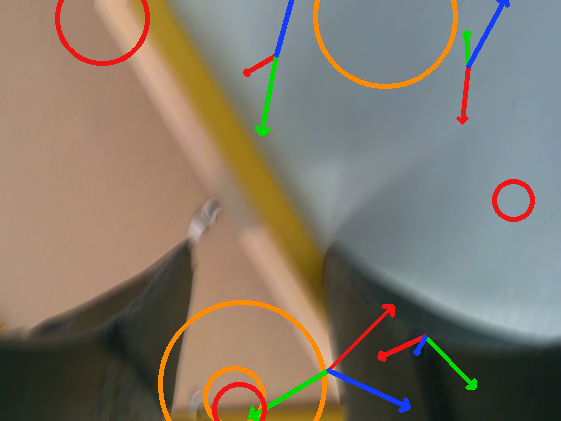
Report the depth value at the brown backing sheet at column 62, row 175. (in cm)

Depth: 23 cm.

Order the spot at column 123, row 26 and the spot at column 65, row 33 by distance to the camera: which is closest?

The closer one is the spot at column 123, row 26.

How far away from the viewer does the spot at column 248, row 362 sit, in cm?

Estimated at 20 cm.

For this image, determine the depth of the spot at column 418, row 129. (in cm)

Maybe 12 cm.

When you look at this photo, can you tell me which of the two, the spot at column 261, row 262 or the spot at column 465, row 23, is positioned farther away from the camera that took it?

The spot at column 261, row 262 is the more distant one.

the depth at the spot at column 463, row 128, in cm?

About 11 cm from the camera.

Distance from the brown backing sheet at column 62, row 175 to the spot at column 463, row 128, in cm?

Best guess: 23 cm.

